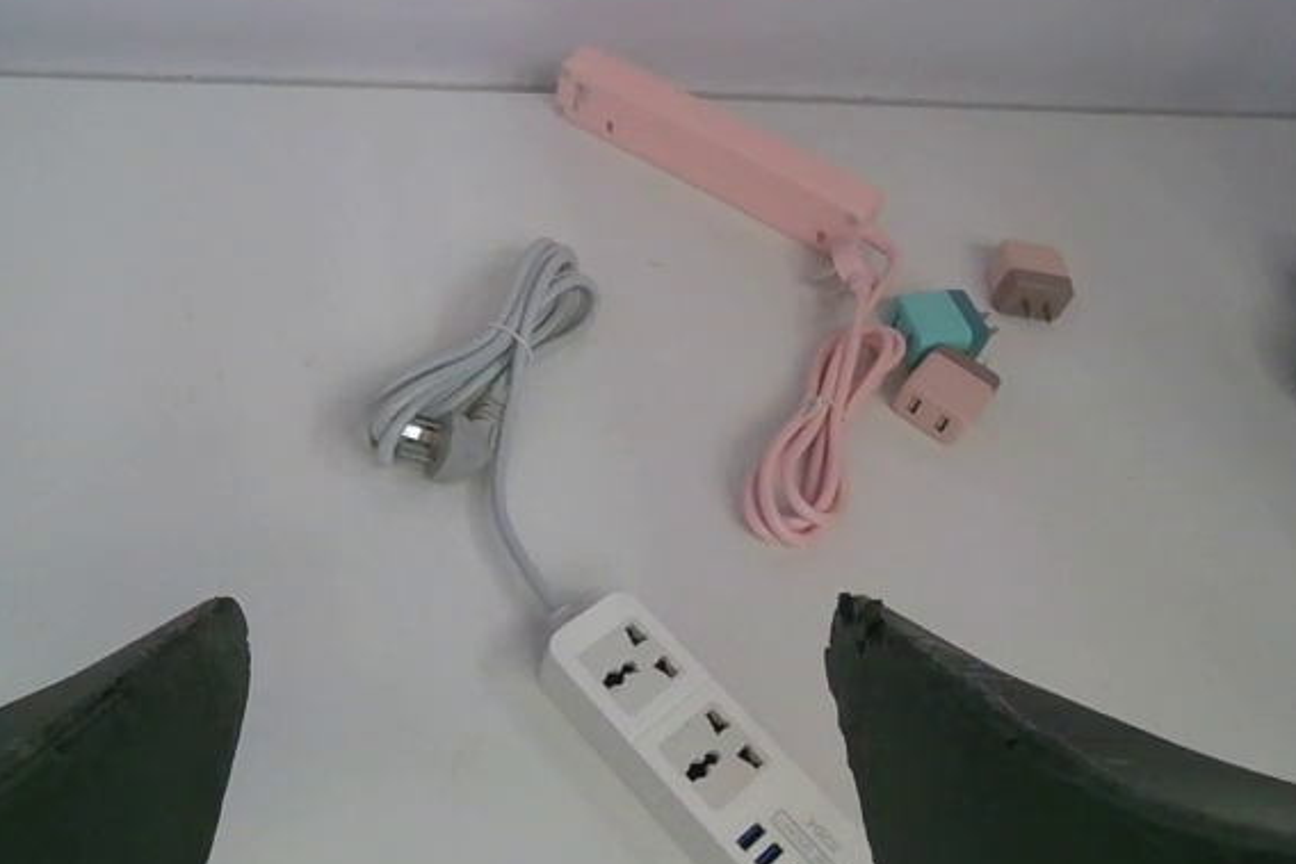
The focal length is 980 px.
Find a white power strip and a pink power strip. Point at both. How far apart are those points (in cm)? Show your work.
White power strip: at (774, 846), depth ≈ 37.1 cm
Pink power strip: at (633, 108), depth ≈ 63.3 cm
Difference in the image plane ≈ 38.6 cm
Depth difference = 63.3 − 37.1 = 26.2 cm
Straight-line distance = √(difference in the image plane² + depth difference²) = √(38.6² + 26.2²) = 46.7 cm
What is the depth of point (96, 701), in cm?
10.0
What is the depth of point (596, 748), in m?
0.414
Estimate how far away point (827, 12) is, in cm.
69.3
